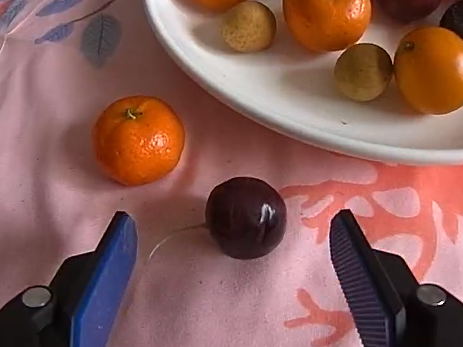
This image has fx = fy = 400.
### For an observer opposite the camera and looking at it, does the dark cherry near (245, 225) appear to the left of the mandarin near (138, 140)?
yes

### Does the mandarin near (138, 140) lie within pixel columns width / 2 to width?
no

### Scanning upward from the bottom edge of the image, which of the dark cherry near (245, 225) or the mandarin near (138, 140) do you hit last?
the mandarin

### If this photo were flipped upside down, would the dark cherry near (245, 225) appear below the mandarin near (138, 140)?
no

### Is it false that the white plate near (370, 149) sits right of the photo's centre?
no

